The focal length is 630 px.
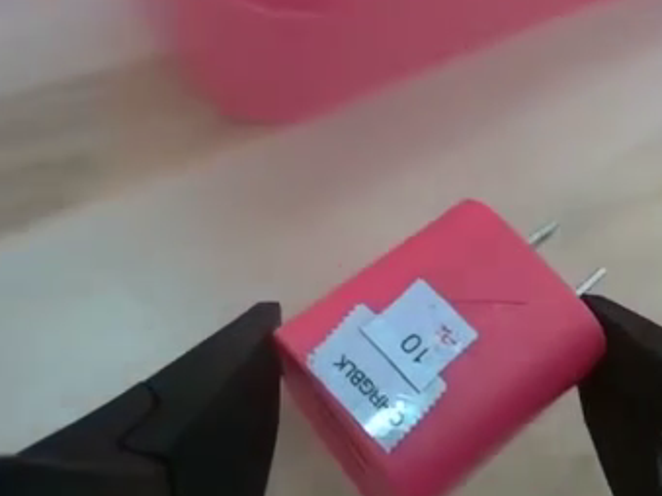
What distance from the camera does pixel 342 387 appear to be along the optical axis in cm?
8.1

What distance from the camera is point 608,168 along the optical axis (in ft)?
0.53

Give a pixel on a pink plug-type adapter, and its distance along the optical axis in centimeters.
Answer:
(436, 356), 8.2 centimeters

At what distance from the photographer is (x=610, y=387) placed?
0.09 m

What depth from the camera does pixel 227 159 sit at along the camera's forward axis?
0.456 ft

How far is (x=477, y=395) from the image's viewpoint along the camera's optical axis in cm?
8.0

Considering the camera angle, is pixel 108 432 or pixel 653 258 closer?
pixel 108 432

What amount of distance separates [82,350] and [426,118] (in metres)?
0.09

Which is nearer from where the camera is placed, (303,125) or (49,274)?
(49,274)

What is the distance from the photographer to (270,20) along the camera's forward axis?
0.15m

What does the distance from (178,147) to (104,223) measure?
22mm

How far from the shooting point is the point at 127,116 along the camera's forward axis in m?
0.14

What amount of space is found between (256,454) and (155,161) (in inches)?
2.82

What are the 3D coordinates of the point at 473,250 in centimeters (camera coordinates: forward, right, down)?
(8.7, 2.0, 0.0)

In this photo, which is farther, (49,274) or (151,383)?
(49,274)

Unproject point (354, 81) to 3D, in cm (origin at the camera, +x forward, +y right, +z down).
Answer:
(15.1, 0.6, -4.0)

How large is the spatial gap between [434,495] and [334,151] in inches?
3.34

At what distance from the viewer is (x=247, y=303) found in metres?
0.13
